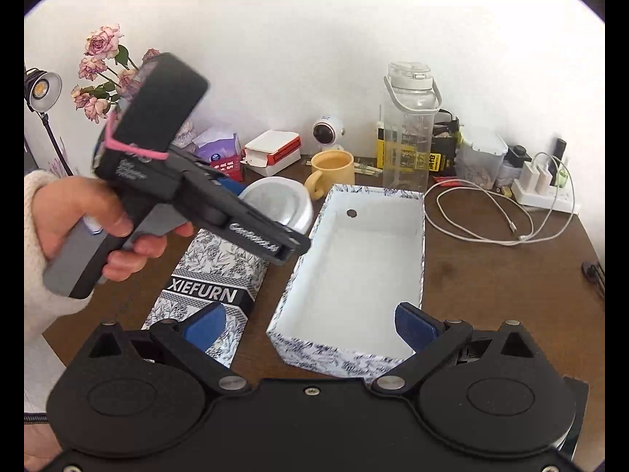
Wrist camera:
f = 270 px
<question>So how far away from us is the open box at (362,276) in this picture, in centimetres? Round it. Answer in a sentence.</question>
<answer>Its depth is about 42cm.</answer>
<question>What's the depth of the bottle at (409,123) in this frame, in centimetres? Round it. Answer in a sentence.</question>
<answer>It's 44cm away.</answer>
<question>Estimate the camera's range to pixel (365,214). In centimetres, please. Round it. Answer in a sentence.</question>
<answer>Pixel (365,214) sits about 47cm away.</answer>
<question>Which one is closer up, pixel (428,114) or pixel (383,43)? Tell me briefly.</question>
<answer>Pixel (428,114).</answer>
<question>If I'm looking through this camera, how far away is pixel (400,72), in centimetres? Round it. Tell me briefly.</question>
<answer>Approximately 38cm.</answer>
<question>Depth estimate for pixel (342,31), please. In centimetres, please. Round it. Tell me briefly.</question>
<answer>Roughly 49cm from the viewpoint.</answer>
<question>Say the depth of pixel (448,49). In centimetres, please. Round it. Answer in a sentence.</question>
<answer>Its depth is about 44cm.</answer>
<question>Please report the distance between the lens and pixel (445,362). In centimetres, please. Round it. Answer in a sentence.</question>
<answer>I'd estimate 6cm.</answer>
